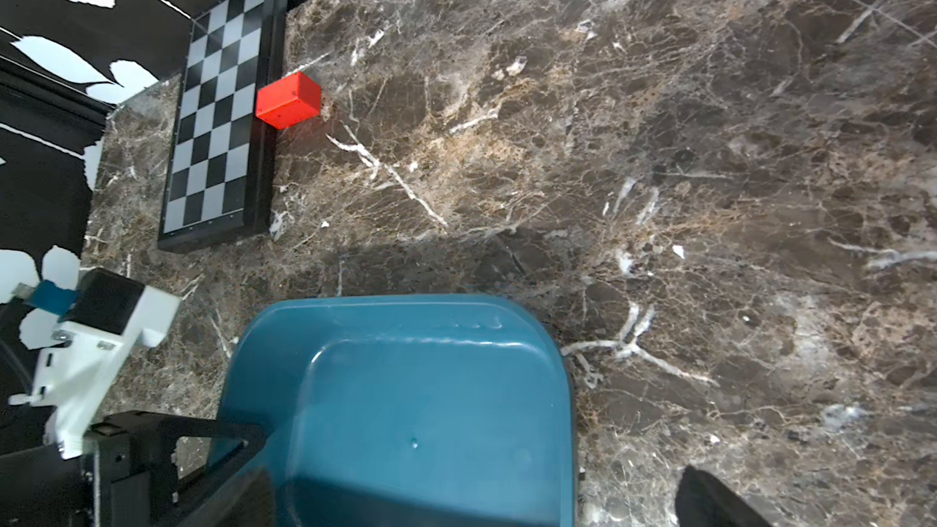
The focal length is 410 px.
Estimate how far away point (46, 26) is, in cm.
52.1
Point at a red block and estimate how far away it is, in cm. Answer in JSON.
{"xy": [286, 100], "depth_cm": 38.9}
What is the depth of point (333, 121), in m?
0.396
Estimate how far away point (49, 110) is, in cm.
62.1
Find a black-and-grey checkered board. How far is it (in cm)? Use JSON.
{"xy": [213, 120], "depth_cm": 43.7}
